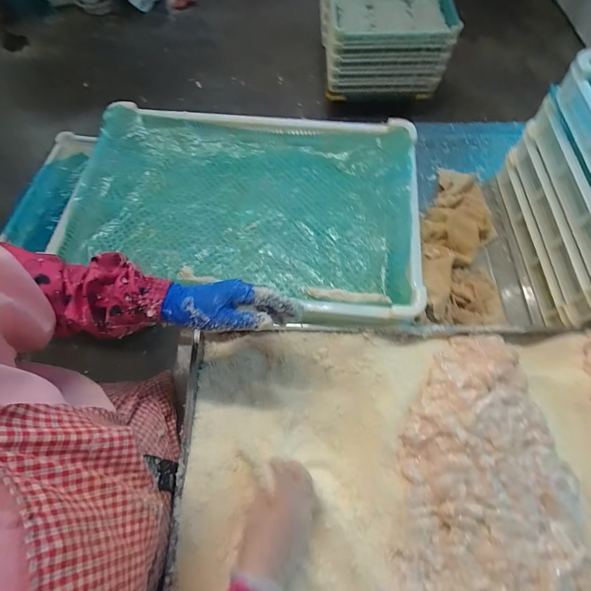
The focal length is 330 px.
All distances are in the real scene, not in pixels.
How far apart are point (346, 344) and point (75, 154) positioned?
4.660 feet

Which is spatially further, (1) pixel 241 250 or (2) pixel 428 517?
(1) pixel 241 250

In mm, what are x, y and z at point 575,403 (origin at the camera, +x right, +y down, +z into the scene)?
(398, 153, 466)

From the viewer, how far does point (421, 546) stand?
38.4 cm

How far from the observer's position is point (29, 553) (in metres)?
0.173

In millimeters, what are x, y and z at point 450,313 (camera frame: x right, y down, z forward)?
(261, 31, 552)

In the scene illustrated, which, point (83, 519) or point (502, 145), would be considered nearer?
point (83, 519)

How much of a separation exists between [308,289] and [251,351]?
0.133 metres

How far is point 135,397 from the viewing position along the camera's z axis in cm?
45.1

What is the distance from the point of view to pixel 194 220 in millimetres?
599

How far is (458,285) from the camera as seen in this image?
1.878 ft

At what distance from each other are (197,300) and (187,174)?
39.8 cm

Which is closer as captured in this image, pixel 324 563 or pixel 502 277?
pixel 324 563

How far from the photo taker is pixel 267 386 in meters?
0.482

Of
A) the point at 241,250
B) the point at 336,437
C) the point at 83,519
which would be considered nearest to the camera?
the point at 83,519

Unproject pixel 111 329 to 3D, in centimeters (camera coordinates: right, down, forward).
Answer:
(-20.8, 3.8, 37.0)

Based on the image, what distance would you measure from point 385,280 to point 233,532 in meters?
0.408

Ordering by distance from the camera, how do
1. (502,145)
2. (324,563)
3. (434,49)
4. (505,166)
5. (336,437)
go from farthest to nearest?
(434,49)
(502,145)
(505,166)
(336,437)
(324,563)

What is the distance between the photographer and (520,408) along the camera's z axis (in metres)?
0.427

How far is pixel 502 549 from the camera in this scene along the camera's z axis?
1.250ft

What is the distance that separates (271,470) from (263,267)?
301mm

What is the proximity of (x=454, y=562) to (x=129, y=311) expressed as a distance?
473mm

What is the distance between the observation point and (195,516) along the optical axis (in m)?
0.398
